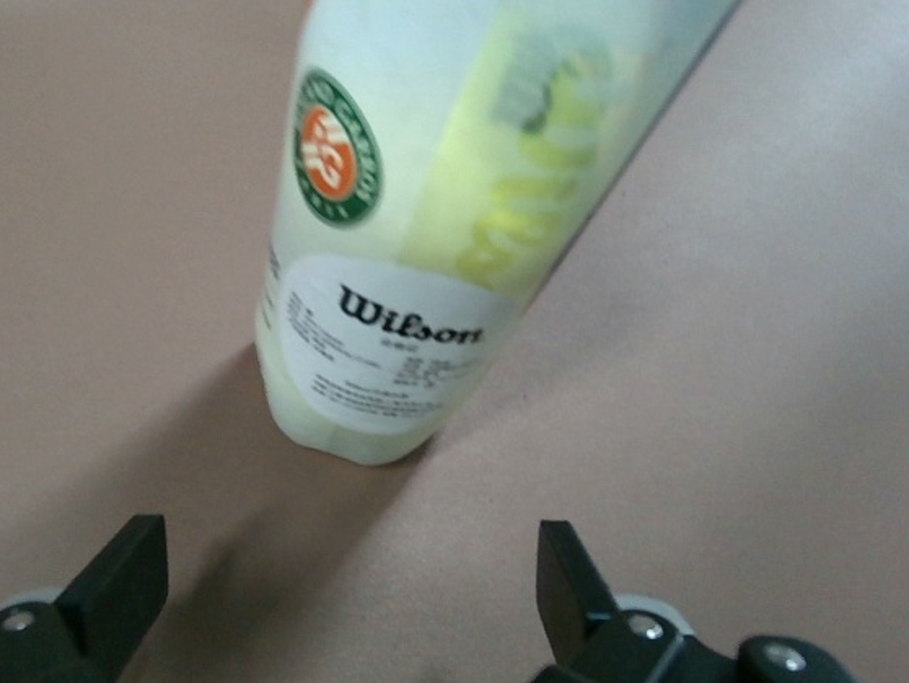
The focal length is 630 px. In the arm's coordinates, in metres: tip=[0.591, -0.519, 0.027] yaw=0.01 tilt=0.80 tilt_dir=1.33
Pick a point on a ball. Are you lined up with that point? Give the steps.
Ball: at (533, 165)
Where the gripper would land if lowered vertically: (335, 587)
Error right in the picture ≈ 0.010 m
Error up in the picture ≈ 0.033 m
Picture right, in the arm's axes = (cos(yaw), sin(yaw)) = (cos(0.01), sin(0.01)) = (1.000, 0.010)
Picture up, in the arm's axes = (-sin(yaw), cos(yaw)) = (-0.010, 1.000)
Move = error right × picture right + error up × picture up = 0.010 × (1.000, 0.010) + 0.033 × (-0.010, 1.000) = (0.010, 0.033) m
New position = tip + move = (0.591, -0.519) + (0.010, 0.033) = (0.601, -0.486) m
Distance to move = √(0.010² + 0.033²) = 0.034 m
Lined up (within 0.02 m)? 0.034 ≥ 0.02, so no
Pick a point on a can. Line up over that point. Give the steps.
Can: at (388, 246)
Where the gripper would land if lowered vertically: (335, 587)
Error right in the picture ≈ -0.010 m (measured parallel to the ground, though from here the point appears right of the landing spot)
Error up in the picture ≈ 0.034 m
Picture right, in the arm's axes = (cos(yaw), sin(yaw)) = (cos(0.01), sin(0.01)) = (1.000, 0.010)
Picture up, in the arm's axes = (-sin(yaw), cos(yaw)) = (-0.010, 1.000)
Move = error right × picture right + error up × picture up = -0.010 × (1.000, 0.010) + 0.034 × (-0.010, 1.000) = (-0.010, 0.034) m
New position = tip + move = (0.591, -0.519) + (-0.010, 0.034) = (0.581, -0.485) m
Distance to move = √((-0.010)² + 0.034²) = 0.035 m
Lined up before moving (within 0.02 m)? 0.035 ≥ 0.02, so no
